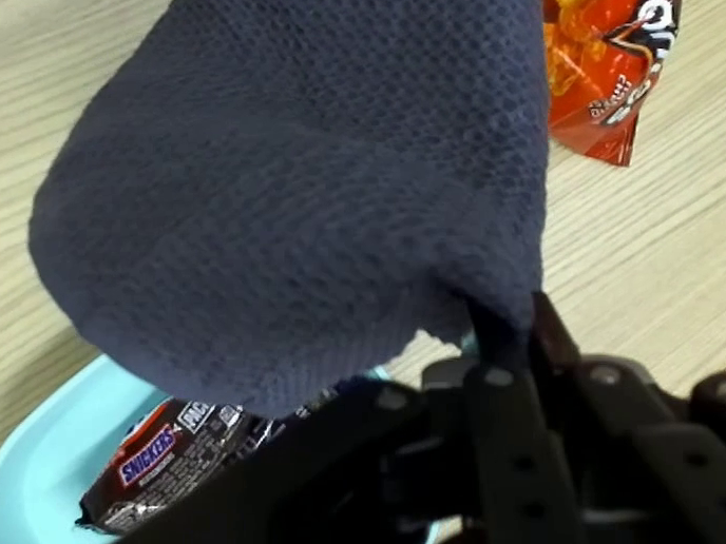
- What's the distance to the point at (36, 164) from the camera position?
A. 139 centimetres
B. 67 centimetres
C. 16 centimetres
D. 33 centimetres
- D.
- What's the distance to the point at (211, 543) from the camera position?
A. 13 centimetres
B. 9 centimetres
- B.
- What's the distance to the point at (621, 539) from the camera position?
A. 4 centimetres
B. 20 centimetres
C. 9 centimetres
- C.
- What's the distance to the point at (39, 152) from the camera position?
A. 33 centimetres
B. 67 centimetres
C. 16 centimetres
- A.
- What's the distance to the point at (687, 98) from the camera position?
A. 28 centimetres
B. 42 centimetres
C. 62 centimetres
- B.
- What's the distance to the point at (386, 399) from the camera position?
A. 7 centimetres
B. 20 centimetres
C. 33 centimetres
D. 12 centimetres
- D.
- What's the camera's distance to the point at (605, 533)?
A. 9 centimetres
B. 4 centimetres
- A.
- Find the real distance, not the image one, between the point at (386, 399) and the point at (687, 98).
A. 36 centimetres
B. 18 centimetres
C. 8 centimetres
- A.
